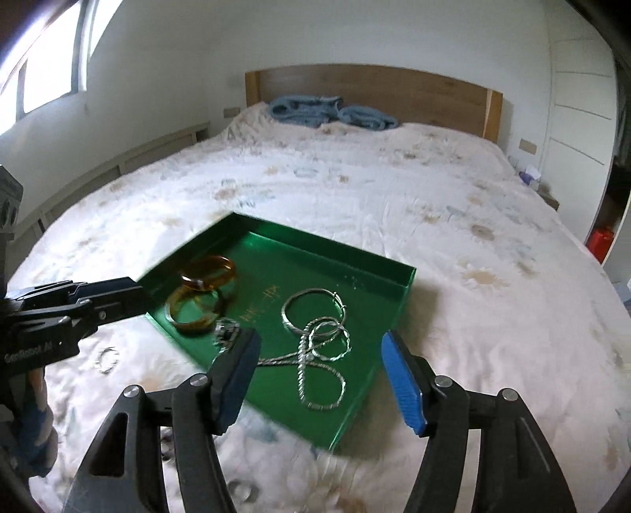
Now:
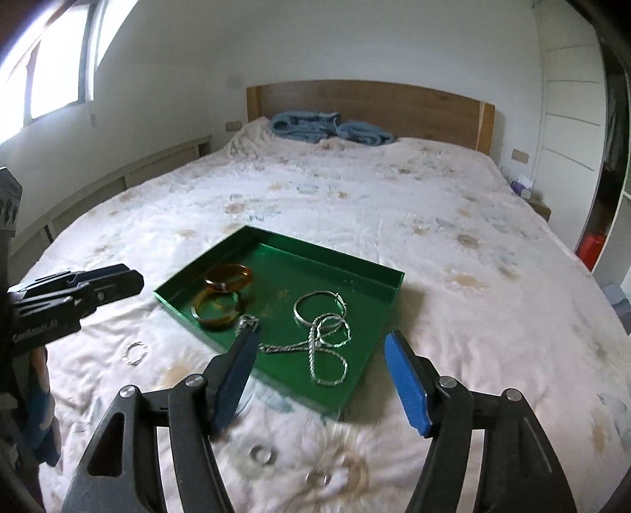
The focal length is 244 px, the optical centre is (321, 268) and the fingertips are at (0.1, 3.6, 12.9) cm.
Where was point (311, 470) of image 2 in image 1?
[298, 509]
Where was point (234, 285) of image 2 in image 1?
[214, 281]
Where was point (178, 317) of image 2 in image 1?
[153, 319]
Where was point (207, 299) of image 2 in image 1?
[185, 298]
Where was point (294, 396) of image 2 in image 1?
[280, 422]
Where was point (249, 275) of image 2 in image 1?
[233, 269]
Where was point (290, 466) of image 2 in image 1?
[273, 505]
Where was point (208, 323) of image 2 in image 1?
[182, 328]
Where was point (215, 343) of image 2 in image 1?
[188, 352]
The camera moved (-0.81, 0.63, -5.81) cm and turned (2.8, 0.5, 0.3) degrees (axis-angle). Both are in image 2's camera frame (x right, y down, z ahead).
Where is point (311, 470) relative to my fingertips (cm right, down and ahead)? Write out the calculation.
Match in image 1: (298, 509)
Lens distortion: too large to triangulate
Depth by eye ≈ 16.1 cm
Right of the camera ≈ -0.9 cm
Down from the camera ≈ 17.8 cm
Offset = (right, down, depth) - fingertips = (-0.9, 17.8, 16.1) - (0.1, 3.6, 12.9) = (-1.0, 14.2, 3.2) cm
If I closed now, would that point be between the fingertips? no
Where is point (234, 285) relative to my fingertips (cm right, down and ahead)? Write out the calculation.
Match in image 1: (214, 281)
Lens distortion: too large to triangulate
Depth by eye ≈ 32.3 cm
Right of the camera ≈ -12.1 cm
Down from the camera ≈ 2.3 cm
Offset = (right, down, depth) - fingertips = (-12.1, 2.3, 32.3) - (0.1, 3.6, 12.9) = (-12.2, -1.3, 19.4) cm
If I closed now, would that point be between the fingertips? no
